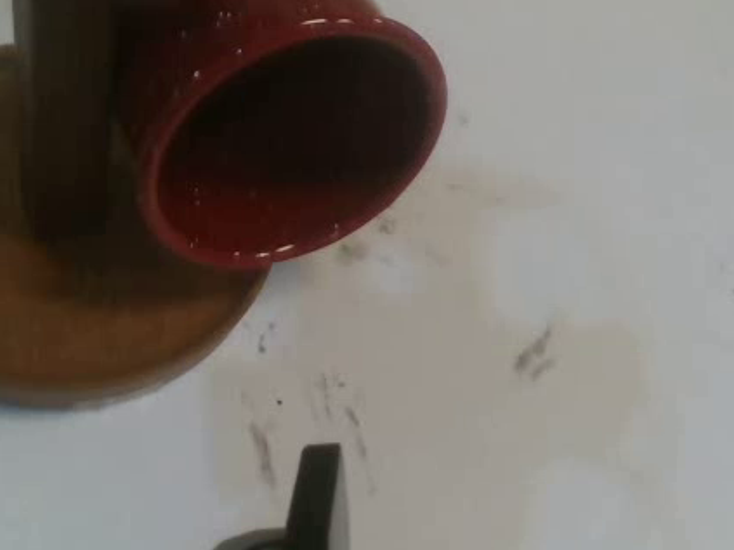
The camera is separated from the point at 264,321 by 38 centimetres.
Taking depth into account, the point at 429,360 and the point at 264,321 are 6 centimetres apart.
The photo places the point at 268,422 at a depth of 36 centimetres.
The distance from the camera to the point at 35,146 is 32 centimetres.
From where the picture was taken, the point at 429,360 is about 39 centimetres away.
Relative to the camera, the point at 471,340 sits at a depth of 40 centimetres.
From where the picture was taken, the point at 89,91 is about 31 centimetres away.
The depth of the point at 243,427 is 36 centimetres.
